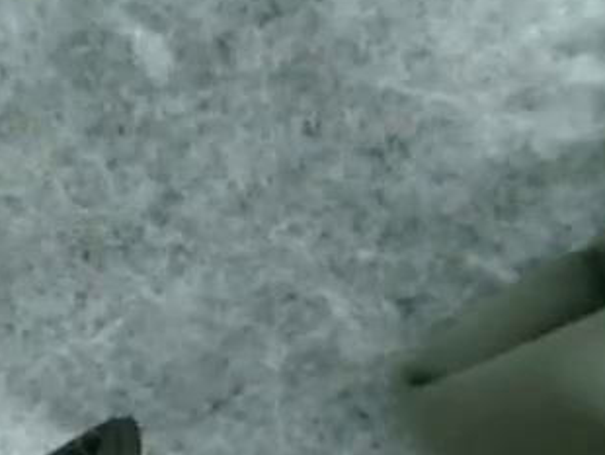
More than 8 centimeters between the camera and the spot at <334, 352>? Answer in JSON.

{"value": true}

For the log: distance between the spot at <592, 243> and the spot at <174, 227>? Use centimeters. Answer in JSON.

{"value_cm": 5.5}

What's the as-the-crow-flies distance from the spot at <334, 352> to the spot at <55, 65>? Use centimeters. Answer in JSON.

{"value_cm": 5.4}

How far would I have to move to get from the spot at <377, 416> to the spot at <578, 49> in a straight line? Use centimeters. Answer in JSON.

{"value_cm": 5.4}

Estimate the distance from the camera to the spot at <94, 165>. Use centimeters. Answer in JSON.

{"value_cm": 11.8}

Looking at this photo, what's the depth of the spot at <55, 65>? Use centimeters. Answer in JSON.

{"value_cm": 11.6}

